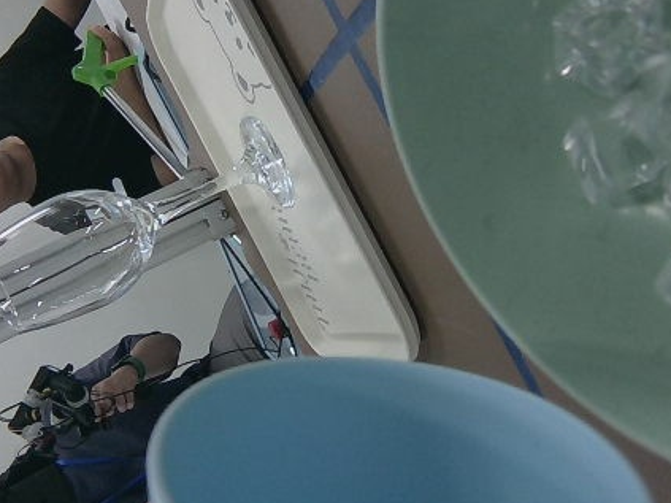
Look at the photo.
- Say how much deeper the point at (10, 195) sits than the point at (417, 234).
- approximately 114.6 cm
- what is distance of the point at (222, 484) to the camera
- approximately 16.5 cm
- Could you estimate how far the point at (81, 108) is from the camera?
- approximately 155.7 cm
